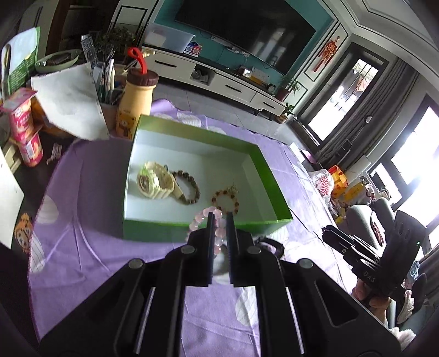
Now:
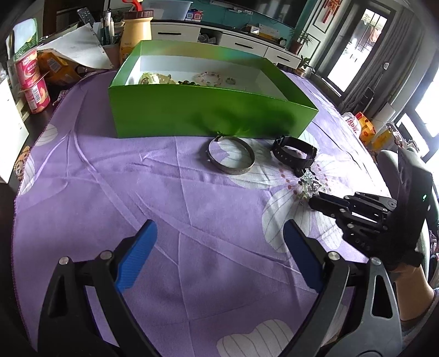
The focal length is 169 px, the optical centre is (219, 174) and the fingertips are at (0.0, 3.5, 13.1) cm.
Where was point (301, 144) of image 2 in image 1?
[272, 241]
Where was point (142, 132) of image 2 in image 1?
[146, 240]
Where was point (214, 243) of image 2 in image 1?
[204, 324]
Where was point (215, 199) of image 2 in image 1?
[204, 295]
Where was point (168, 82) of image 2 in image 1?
[165, 174]
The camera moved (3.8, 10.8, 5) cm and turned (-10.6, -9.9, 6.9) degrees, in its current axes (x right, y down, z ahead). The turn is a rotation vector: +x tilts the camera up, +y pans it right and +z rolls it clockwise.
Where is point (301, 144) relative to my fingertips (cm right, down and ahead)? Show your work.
In image 1: (272, 241)
Lens distortion: too large to triangulate
Depth by eye ~ 24.3 cm
Right of the camera ~ 12.9 cm
Down from the camera ~ -4.7 cm
From the fingertips = (right, down, depth) - fingertips = (12.9, -4.7, 24.3) - (0.0, 3.5, 13.1) = (12.9, -8.2, 11.2) cm
If I closed now, would that point be between the fingertips? no
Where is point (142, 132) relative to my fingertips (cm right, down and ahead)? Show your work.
In image 1: (146, 240)
Lens distortion: too large to triangulate
Depth by eye ~ 17.9 cm
Right of the camera ~ -9.1 cm
Down from the camera ~ -4.8 cm
From the fingertips = (right, down, depth) - fingertips = (-9.1, -4.8, 17.9) - (0.0, 3.5, 13.1) = (-9.1, -8.3, 4.8) cm
If I closed now, would that point be between the fingertips? no
